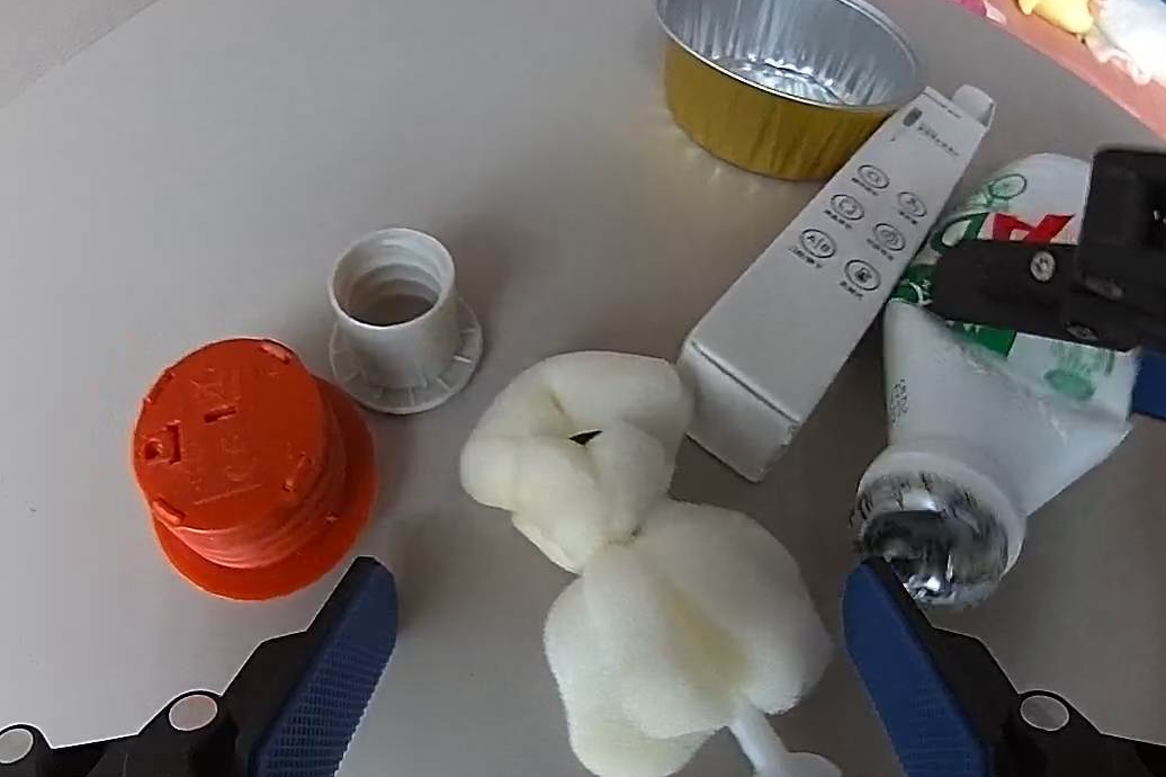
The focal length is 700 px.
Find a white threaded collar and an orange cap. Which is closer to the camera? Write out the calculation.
White threaded collar: at (403, 333), depth: about 11.9 cm
Orange cap: at (245, 463), depth: about 9.4 cm
Compare the depths: 9.4 < 11.9
Closer to the camera: orange cap
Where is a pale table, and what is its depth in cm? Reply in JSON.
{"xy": [60, 164], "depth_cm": 15.6}
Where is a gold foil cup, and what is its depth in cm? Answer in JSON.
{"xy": [786, 69], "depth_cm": 21.2}
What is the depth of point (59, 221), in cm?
14.7
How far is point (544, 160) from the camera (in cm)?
18.0
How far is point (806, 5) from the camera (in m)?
0.198
